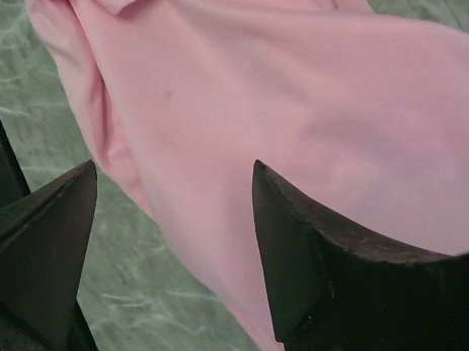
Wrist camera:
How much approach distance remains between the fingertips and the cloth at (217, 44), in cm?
12

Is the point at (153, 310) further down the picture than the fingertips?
yes

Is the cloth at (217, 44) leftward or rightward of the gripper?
right

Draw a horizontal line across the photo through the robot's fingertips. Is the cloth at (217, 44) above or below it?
above

